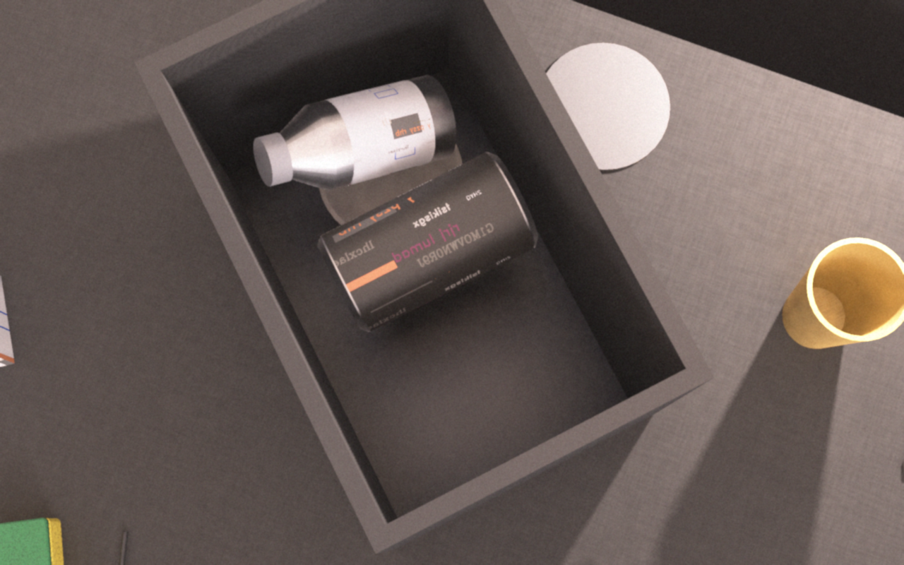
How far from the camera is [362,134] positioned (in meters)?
0.790

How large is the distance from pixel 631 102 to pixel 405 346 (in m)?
0.240

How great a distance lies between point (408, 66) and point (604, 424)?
336 millimetres

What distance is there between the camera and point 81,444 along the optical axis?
0.910m

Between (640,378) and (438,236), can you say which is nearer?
(438,236)

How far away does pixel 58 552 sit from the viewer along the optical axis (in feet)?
2.902

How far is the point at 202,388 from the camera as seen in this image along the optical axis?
91.7 cm

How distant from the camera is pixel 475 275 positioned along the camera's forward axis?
2.625 feet

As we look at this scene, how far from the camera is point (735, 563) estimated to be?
89.3cm

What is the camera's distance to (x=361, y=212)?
87.2 centimetres

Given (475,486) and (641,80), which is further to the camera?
(641,80)

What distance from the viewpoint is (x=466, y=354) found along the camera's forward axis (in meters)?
0.918

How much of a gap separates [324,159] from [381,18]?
0.325ft

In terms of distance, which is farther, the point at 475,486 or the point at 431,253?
the point at 431,253

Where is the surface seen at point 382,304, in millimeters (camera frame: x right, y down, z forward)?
(-41, 13, 781)

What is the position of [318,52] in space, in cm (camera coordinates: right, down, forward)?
(-8.2, -14.2, 81.5)

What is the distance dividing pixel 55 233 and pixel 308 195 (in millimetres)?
182

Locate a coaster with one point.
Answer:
[612, 102]

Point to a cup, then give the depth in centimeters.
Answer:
[847, 296], 90.9 centimeters
